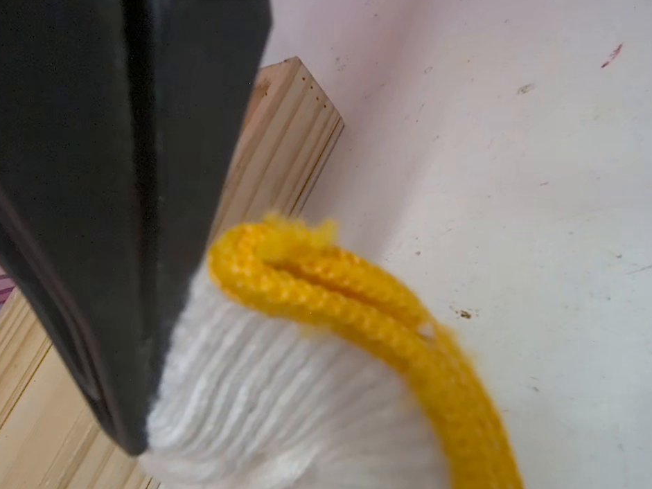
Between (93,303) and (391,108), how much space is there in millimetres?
252

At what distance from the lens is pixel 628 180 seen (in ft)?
0.602

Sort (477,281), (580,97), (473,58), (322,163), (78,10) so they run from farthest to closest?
(322,163)
(473,58)
(580,97)
(477,281)
(78,10)

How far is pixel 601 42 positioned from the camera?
22.9 centimetres

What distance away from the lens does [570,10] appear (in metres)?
0.251

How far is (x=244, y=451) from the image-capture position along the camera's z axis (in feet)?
0.289

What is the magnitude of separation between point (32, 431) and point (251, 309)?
14.02 inches

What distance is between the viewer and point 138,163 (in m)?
0.064

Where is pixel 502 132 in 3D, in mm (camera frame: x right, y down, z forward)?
(82, -48, 231)

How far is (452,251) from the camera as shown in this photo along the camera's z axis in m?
0.210

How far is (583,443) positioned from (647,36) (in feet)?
0.545

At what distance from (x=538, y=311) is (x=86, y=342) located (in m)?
0.154

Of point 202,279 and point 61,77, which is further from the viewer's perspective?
point 202,279

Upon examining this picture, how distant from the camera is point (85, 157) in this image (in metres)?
0.058

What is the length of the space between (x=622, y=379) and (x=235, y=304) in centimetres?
13.1

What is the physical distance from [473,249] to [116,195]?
0.169 m

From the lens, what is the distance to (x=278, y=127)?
274mm

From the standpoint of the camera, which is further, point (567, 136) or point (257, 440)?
point (567, 136)

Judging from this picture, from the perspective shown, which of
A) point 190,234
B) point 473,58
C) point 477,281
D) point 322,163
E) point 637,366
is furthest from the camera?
point 322,163

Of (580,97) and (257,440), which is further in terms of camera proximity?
(580,97)

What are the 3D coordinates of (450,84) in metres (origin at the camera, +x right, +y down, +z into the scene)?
(0.068, -0.082, 0.274)

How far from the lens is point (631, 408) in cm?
14.2

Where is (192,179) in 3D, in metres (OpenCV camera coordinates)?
(-0.020, -0.009, 0.068)
